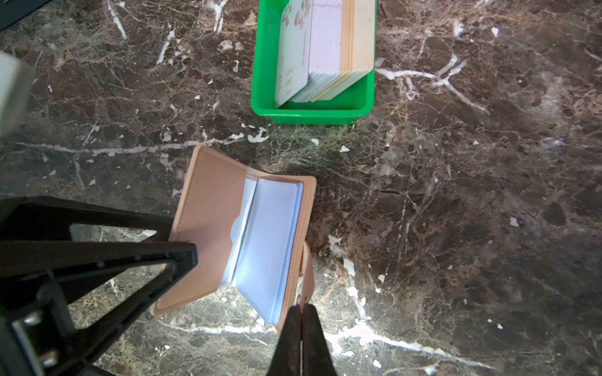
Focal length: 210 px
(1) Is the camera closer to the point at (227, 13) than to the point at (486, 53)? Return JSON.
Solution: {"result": false}
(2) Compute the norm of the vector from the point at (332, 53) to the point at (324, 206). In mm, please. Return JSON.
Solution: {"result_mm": 116}
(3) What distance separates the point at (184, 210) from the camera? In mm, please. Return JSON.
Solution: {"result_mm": 134}
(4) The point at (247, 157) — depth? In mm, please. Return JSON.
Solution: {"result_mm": 212}
